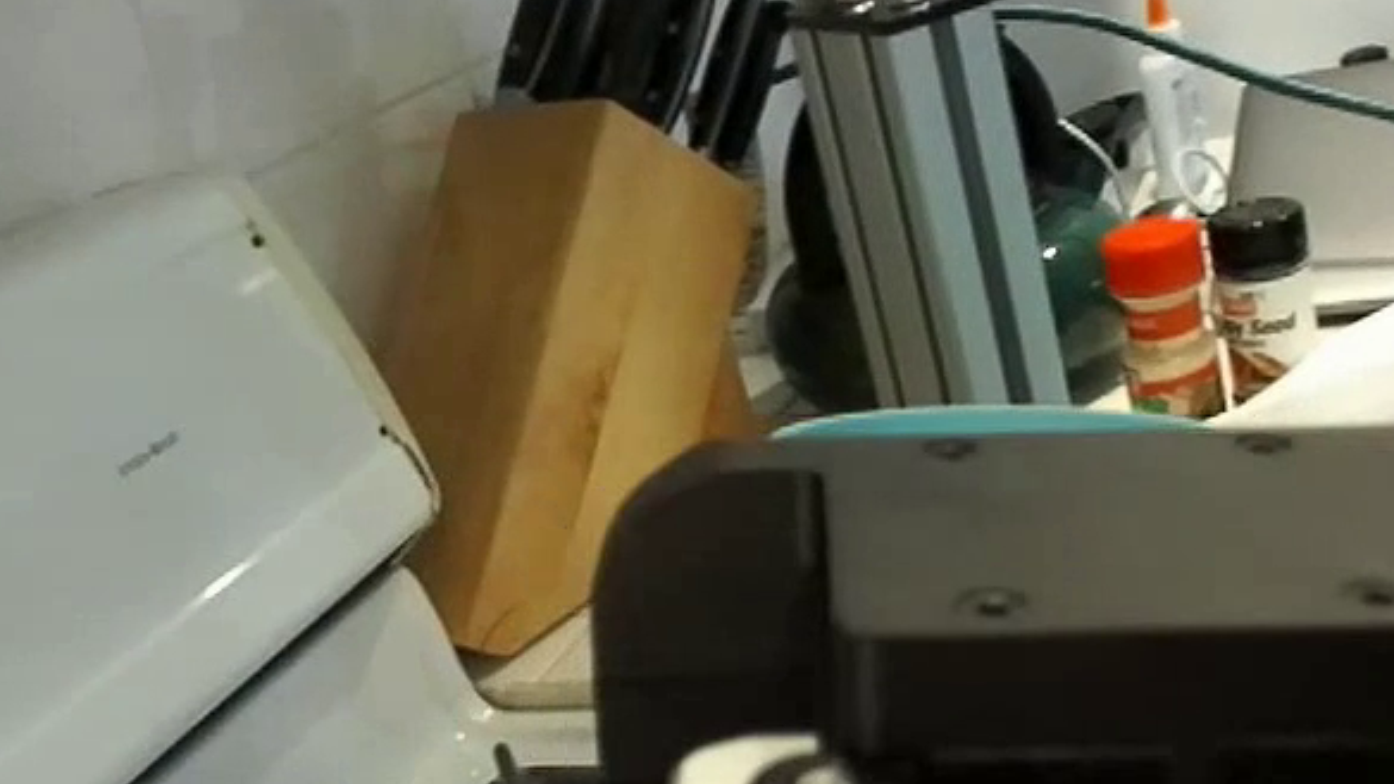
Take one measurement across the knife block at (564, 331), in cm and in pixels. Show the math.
True span: about 24.4 cm
Edges: (562, 621), (567, 104)
Apparent span = sqrt((567 - 562)^2 + (621 - 104)^2) = 517 px
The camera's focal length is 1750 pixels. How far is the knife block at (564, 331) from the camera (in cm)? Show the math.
Depth = focal length * true span / apparent span = 1750 * 24.4 / 517 = 82.6 cm
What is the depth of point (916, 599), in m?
0.130
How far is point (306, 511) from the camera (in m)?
0.678
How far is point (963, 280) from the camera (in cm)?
59.3
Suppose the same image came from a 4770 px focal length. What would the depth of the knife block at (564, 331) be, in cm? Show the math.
Depth = focal length * true span / apparent span = 4770 * 24.4 / 517 = 225.1 cm
